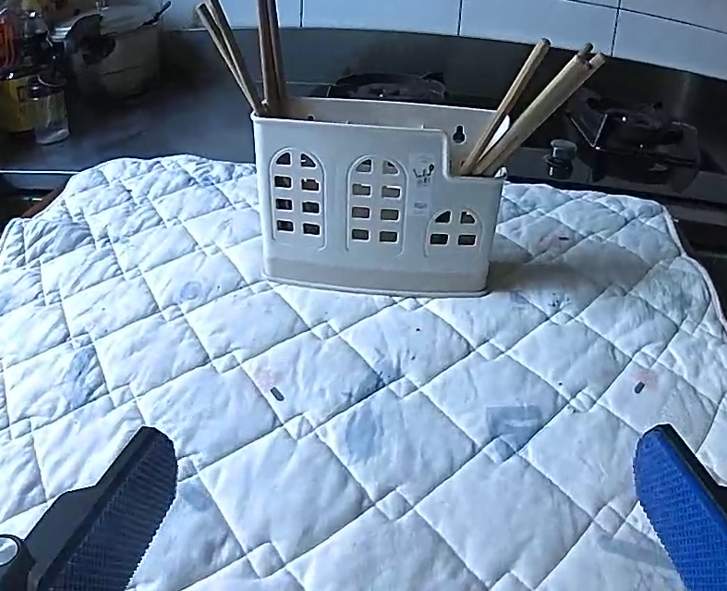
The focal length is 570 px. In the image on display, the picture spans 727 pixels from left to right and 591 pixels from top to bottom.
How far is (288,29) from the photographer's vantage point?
1092 mm

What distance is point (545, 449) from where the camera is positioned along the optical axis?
0.333 m

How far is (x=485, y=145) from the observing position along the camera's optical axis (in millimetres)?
402

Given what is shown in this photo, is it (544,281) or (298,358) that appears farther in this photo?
(544,281)

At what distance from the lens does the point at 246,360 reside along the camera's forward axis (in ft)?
1.316

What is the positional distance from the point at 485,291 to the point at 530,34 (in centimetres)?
81.9

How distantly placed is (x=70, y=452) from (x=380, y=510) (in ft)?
0.641

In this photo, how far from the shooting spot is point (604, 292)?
48.0cm

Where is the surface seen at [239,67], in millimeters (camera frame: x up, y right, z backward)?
(166, -93, -387)

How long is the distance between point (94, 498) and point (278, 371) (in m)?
0.307

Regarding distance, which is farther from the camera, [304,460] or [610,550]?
[304,460]

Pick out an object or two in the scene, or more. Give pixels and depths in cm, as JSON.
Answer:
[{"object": "gas hob", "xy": [624, 146], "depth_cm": 84.3}]

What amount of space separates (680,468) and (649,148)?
90.4cm

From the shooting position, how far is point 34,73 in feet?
2.698

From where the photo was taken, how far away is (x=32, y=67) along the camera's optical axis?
81.9cm

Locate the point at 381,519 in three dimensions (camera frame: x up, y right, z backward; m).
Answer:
(-0.122, 0.008, -0.294)

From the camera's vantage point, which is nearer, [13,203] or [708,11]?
[13,203]

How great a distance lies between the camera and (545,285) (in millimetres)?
485
